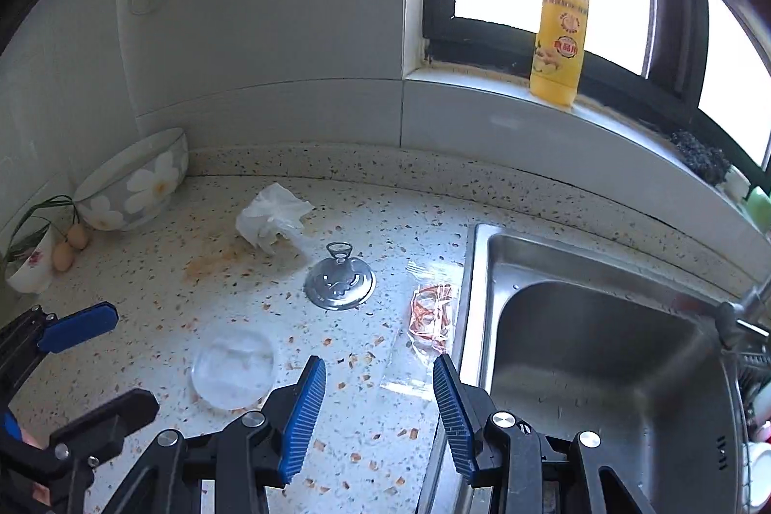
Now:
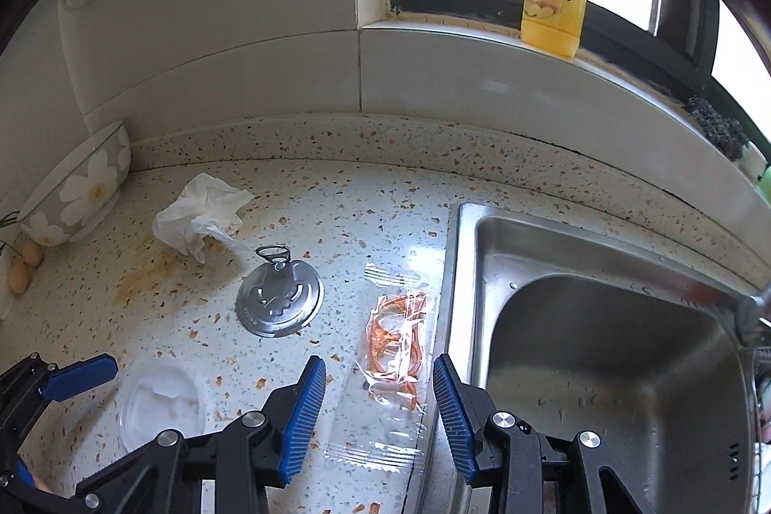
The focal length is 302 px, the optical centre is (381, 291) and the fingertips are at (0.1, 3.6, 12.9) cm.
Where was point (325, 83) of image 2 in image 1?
[373, 121]
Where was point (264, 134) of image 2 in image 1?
[318, 158]
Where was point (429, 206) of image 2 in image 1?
[452, 224]
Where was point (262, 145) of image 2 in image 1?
[315, 166]
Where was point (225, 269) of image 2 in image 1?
[292, 261]
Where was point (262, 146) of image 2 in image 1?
[315, 167]
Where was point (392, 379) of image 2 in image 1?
[428, 338]
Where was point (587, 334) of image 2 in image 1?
[579, 335]
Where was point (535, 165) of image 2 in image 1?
[536, 195]
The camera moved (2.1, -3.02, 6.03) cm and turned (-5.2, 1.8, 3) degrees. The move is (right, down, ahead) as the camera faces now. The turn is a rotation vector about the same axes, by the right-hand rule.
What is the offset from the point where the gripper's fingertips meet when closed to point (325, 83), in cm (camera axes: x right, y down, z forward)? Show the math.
Match in image 1: (373, 121)
Lens distortion: too large to triangulate
Depth by eye ≈ 21.3 cm
Right of the camera ≈ -4.8 cm
Down from the camera ≈ -18.1 cm
From the fingertips = (right, down, depth) - fingertips = (-4.8, -18.1, 21.3) - (0.1, 3.6, 12.9) = (-4.9, -21.7, 8.4) cm
Between the fingers? no
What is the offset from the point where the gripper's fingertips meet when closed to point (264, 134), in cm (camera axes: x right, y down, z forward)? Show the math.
Match in image 1: (318, 158)
Lens distortion: too large to triangulate
Depth by eye ≈ 25.2 cm
Right of the camera ≈ -11.5 cm
Down from the camera ≈ -15.5 cm
From the fingertips = (right, down, depth) - fingertips = (-11.5, -15.5, 25.2) - (0.1, 3.6, 12.9) = (-11.6, -19.1, 12.3) cm
Between the fingers? no
